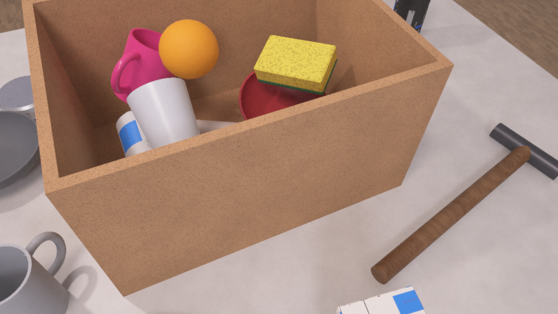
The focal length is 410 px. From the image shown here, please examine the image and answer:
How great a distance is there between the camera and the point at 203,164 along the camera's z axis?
371mm

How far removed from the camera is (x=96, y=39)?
1.793 ft

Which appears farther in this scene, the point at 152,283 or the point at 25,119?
the point at 25,119

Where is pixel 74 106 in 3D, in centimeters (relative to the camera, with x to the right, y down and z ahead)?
(-26.5, -6.5, 52.9)

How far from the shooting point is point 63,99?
18.33 inches

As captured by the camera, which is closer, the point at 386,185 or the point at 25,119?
the point at 386,185

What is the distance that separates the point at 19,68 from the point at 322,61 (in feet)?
1.84

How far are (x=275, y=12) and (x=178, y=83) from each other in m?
0.24

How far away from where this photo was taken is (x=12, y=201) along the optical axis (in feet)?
1.86

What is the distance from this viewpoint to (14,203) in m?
0.57

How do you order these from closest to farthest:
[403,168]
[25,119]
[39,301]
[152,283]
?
[39,301] → [152,283] → [403,168] → [25,119]

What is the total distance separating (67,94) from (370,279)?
0.44m

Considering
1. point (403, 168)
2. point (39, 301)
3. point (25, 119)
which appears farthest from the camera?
point (25, 119)

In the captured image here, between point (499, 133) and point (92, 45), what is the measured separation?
613 millimetres

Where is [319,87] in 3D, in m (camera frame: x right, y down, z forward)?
(0.055, -0.095, 0.555)

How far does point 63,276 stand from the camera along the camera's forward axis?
502 mm

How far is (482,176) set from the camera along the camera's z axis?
0.59 meters

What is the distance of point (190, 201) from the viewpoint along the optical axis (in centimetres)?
40.5

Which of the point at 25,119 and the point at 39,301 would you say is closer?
the point at 39,301

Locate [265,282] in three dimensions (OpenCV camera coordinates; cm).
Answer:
(-1.7, 15.4, 50.2)

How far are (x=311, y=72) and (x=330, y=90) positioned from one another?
14.1cm

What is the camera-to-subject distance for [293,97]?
2.105 feet

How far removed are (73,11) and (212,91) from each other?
248mm
